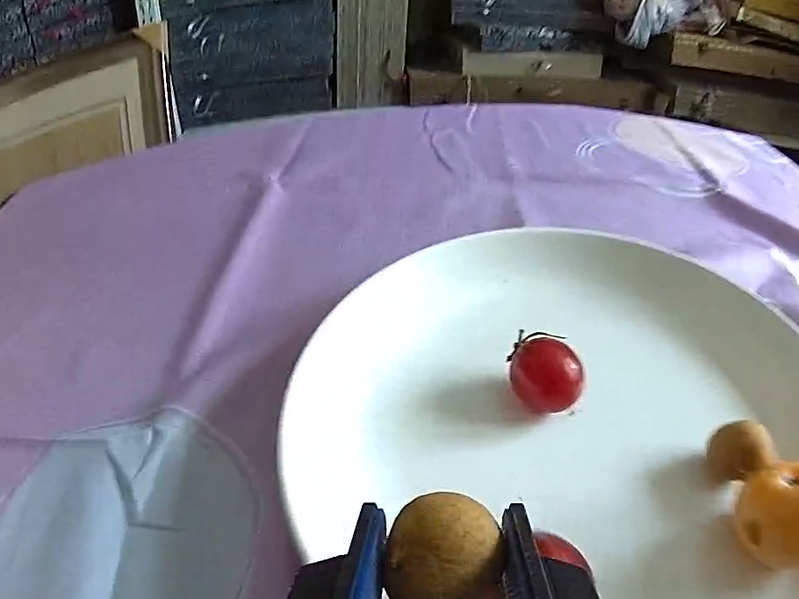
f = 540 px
- Along the camera's depth axis, is the cherry tomato at (545, 374) closer or farther than the brown round fruit at (442, 559)?
- Farther
- On the screen, to get to the brown round fruit at (442, 559), which vertical direction does the cherry tomato at (545, 374) need to take?
- Down
- Does the brown round fruit at (442, 559) have to move farther from or closer to the camera to get to the white plate at (745, 304)?
- Farther
- Fingers open to 2.1 cm. Is the cherry tomato at (545, 374) narrow enough for them?
- No
- With the white plate at (745, 304) as the goal, is the required motion of the cherry tomato at (545, 374) to the left or to the right in the image?
- Right
- In the picture, is the brown round fruit at (442, 559) further left or further right than the white plate at (745, 304)?
- Left
- Say whether the brown round fruit at (442, 559) appears up or down from the white plate at (745, 304) in the image.
- Down
